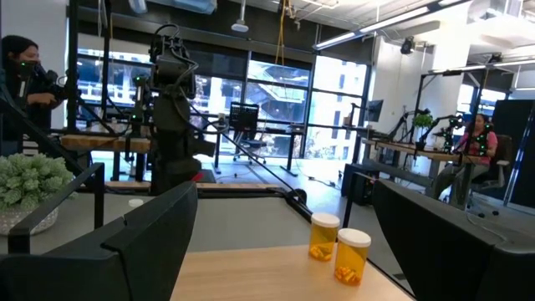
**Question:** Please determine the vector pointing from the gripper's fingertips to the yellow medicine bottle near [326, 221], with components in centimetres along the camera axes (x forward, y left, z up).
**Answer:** (31.9, -8.4, -9.4)

